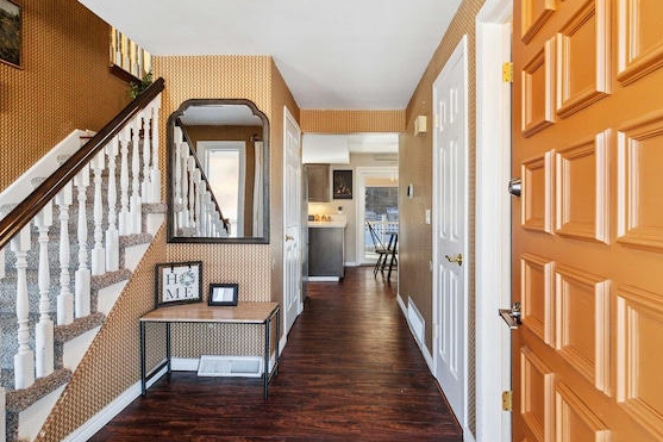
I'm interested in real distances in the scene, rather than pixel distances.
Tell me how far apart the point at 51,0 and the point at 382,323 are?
4.00 metres

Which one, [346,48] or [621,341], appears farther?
[346,48]

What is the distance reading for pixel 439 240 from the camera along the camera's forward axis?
247 centimetres

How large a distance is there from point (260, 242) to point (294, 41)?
1.47 m

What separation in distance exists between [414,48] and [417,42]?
0.32 feet

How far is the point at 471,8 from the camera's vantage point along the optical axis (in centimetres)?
176

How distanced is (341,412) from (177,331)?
146 centimetres

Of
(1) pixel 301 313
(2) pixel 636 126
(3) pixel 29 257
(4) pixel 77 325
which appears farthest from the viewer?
(1) pixel 301 313

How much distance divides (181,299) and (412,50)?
251 centimetres

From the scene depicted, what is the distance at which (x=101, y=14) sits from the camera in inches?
85.7

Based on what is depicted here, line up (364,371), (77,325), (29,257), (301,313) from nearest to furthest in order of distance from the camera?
(77,325) < (29,257) < (364,371) < (301,313)

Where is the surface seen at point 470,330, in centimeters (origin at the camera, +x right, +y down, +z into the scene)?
(73, 57, 185)

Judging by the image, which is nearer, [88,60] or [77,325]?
[77,325]

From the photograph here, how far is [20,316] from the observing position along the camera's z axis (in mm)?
1641

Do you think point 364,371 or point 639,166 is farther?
point 364,371

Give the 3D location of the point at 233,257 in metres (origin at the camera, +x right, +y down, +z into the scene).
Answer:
(-0.75, 0.28, 2.78)

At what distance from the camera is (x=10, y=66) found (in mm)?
2376

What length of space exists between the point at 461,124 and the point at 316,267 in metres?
4.47

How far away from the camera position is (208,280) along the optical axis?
9.20ft

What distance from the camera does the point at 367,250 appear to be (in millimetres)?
8034

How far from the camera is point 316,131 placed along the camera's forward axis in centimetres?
426

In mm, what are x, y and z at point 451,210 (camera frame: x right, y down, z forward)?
(744, -68, 2175)

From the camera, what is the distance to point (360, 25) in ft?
7.13
